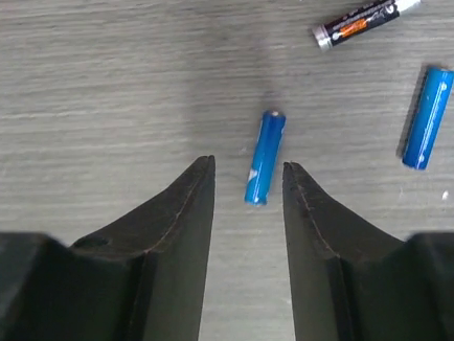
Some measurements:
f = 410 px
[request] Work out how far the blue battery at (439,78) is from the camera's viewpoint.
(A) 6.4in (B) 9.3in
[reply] (A) 6.4in
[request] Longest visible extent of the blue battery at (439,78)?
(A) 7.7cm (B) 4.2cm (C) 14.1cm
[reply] (B) 4.2cm
